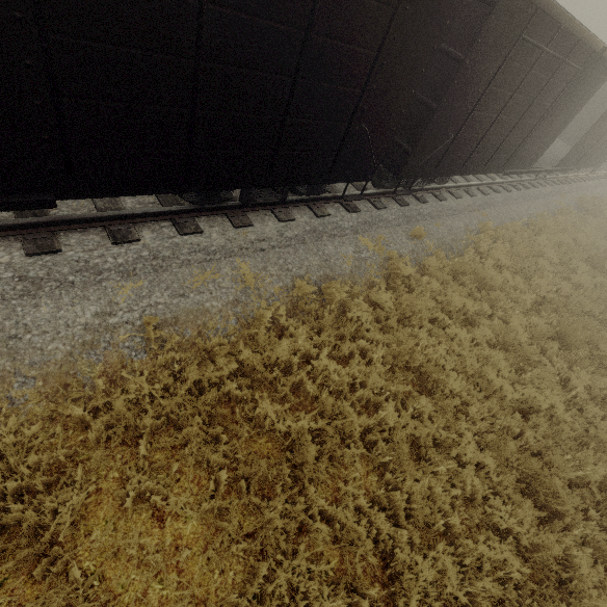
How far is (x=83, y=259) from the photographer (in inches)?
192

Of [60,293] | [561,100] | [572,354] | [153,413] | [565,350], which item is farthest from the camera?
[561,100]

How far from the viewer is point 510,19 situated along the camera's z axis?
562 centimetres

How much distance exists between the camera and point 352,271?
7.08 metres

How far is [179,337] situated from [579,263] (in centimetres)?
1310

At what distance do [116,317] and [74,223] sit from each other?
1.73 meters

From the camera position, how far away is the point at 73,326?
436cm

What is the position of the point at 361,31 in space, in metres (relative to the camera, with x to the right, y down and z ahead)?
(0.77, -3.63, 4.30)

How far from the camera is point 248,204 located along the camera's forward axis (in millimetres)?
6661

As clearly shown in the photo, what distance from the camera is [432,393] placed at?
19.4 feet

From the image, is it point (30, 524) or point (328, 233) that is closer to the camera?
point (30, 524)

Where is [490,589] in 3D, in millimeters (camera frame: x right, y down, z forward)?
(2249, 3436, 4041)

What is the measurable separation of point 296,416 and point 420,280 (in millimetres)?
4626

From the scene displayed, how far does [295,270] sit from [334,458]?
3303 millimetres

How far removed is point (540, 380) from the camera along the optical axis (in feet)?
22.2

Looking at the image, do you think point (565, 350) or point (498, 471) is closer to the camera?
point (498, 471)

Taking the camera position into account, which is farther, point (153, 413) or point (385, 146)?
point (385, 146)

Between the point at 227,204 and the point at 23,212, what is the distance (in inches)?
120

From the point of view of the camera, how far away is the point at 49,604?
3.09 m

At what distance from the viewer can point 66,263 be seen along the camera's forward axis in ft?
15.6

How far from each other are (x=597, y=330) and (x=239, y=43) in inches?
446

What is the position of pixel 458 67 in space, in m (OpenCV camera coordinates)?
(2.85, -4.34, 5.87)

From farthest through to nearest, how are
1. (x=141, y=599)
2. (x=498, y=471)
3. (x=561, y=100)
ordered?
1. (x=561, y=100)
2. (x=498, y=471)
3. (x=141, y=599)
